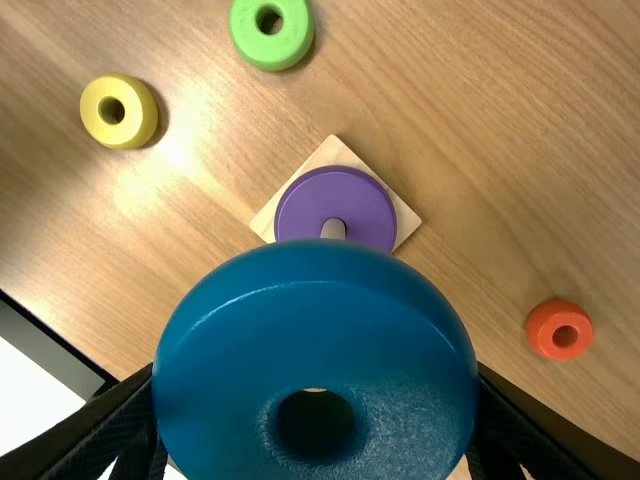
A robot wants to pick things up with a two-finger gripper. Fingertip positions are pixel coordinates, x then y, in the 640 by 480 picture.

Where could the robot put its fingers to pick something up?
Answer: [[520, 355], [587, 293]]

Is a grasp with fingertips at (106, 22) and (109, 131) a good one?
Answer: No

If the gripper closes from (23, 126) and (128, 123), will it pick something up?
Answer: No

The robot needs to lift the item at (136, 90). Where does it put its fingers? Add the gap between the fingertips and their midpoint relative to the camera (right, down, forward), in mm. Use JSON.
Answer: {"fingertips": [[123, 164], [126, 59]], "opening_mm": 70, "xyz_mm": [-129, -88, 265]}

